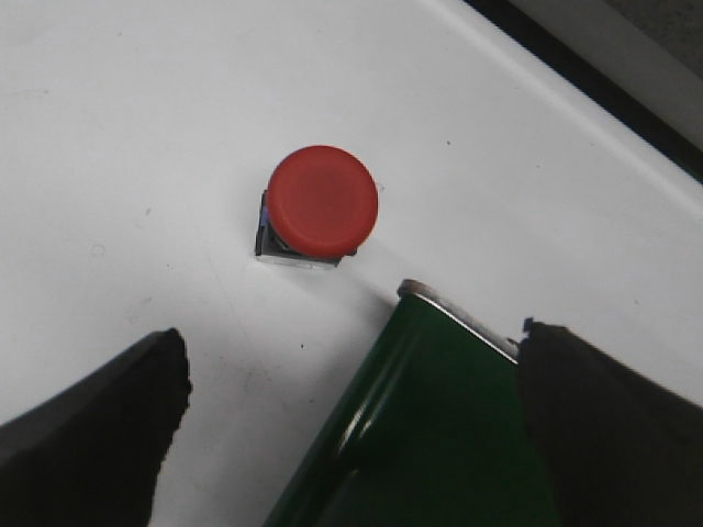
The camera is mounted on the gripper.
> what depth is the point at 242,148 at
The point at 242,148 sits about 25.1 cm away.
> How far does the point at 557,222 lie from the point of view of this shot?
Maybe 28.3 cm.
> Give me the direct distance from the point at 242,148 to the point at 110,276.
8.0 cm or so.
